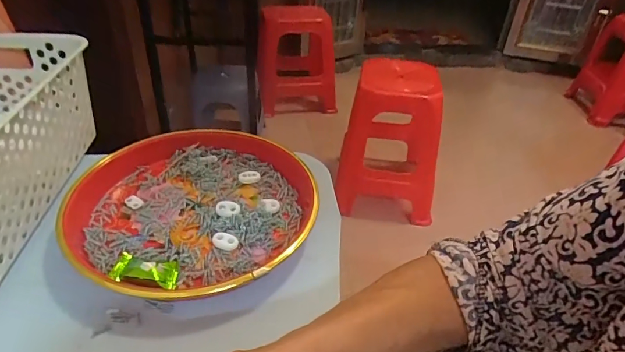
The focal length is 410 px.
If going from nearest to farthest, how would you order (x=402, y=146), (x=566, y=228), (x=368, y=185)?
1. (x=566, y=228)
2. (x=368, y=185)
3. (x=402, y=146)

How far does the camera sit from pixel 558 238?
27.2cm

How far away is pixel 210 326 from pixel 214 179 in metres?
0.17

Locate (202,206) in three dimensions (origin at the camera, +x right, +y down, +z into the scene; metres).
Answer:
(-0.105, 0.029, 0.396)

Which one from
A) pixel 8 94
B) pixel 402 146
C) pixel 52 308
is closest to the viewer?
pixel 52 308

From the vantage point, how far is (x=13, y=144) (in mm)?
325

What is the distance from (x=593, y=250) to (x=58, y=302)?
375mm

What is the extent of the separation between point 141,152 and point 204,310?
0.21 meters

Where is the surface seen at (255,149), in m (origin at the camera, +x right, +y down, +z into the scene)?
(-0.064, -0.030, 0.463)

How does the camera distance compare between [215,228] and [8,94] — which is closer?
[215,228]

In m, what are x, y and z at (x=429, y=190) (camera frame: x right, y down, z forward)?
(0.437, 0.056, 1.546)

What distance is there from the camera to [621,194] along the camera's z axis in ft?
0.79

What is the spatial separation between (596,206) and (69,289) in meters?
0.38

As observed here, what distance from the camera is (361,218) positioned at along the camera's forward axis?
158.1cm

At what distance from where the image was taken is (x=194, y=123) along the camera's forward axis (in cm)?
234.4

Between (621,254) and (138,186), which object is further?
(138,186)

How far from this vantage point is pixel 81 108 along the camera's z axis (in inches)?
17.43

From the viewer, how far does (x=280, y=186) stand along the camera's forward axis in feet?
1.41

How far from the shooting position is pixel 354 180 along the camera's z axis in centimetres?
150.2

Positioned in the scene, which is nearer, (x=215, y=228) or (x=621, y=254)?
(x=621, y=254)

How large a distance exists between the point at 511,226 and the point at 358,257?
3.509 feet

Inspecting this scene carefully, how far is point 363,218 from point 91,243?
129.6 cm

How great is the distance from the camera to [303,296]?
0.33 m
